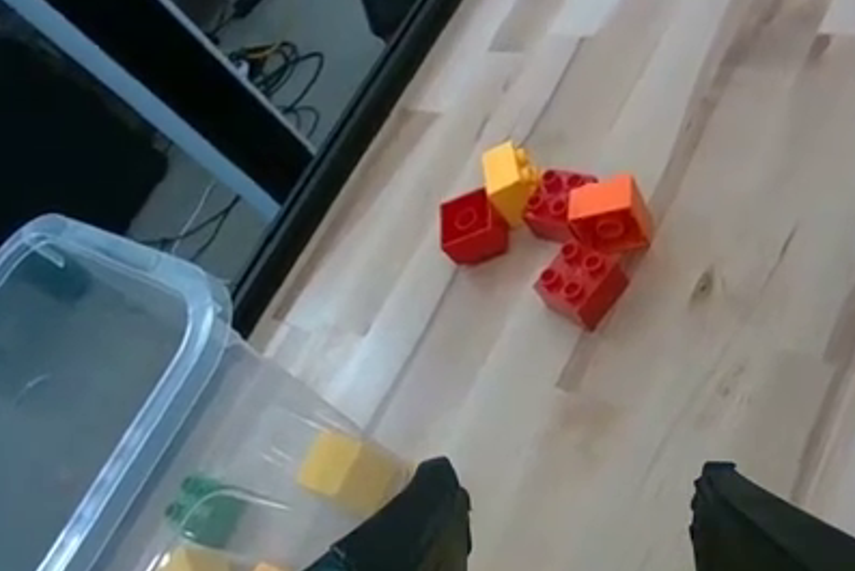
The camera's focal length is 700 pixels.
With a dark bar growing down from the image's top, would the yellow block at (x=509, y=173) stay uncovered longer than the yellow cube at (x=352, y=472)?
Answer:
no
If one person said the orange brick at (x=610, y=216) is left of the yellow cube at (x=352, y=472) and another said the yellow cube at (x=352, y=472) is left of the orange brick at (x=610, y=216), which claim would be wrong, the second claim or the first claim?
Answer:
the first claim
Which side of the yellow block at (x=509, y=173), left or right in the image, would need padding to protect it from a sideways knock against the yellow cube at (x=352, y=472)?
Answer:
left
